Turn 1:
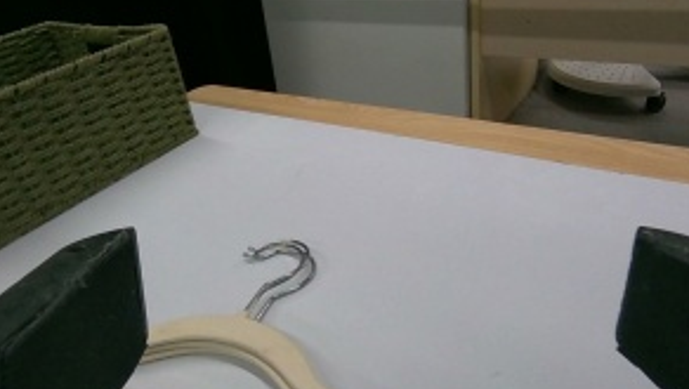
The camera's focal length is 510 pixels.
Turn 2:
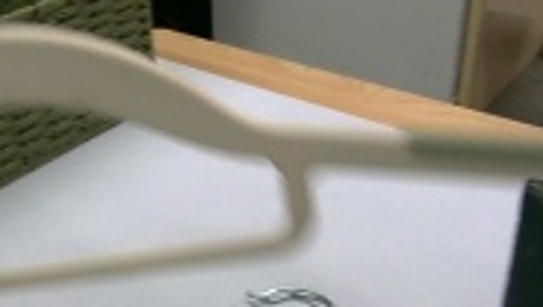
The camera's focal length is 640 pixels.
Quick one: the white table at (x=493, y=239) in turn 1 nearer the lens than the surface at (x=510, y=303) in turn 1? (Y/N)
N

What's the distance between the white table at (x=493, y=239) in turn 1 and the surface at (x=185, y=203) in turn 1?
Close to 10.5 inches.

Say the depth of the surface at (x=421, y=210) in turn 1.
Roughly 15.5 inches from the viewpoint.

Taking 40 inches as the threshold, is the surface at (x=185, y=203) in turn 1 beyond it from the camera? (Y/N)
N

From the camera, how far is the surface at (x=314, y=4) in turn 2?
I'd estimate 66.5 inches.

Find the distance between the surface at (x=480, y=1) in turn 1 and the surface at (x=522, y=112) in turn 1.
About 21.1 inches.

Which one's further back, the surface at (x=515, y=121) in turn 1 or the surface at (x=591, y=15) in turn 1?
The surface at (x=515, y=121) in turn 1.

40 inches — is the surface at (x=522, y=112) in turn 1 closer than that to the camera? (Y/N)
N

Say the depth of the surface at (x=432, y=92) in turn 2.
Roughly 64.8 inches from the viewpoint.

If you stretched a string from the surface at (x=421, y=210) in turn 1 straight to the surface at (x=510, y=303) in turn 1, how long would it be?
4.4 inches

